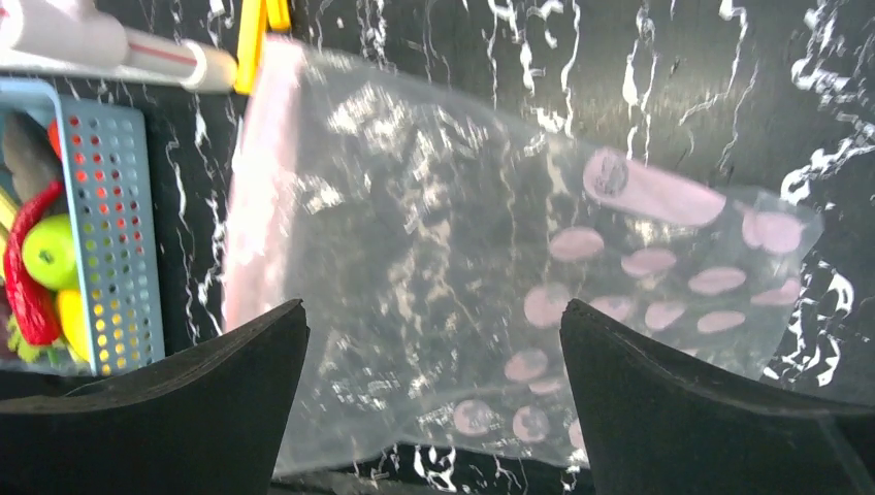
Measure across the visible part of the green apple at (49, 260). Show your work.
Actual size ≈ 6.7 cm
Opposite edges: (44, 218), (53, 290)
Apparent size = √((53 - 44)² + (290 - 218)²) = 73 px
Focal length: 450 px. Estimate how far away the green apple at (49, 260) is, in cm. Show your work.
Depth = focal length · actual size / apparent size = 450 · 6.7 / 73 = 41.3 cm
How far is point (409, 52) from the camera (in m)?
0.344
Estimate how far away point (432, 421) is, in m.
0.402
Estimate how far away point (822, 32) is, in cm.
26.9
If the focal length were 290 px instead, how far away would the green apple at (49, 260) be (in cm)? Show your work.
Depth = focal length · actual size / apparent size = 290 · 6.7 / 73 = 26.6 cm
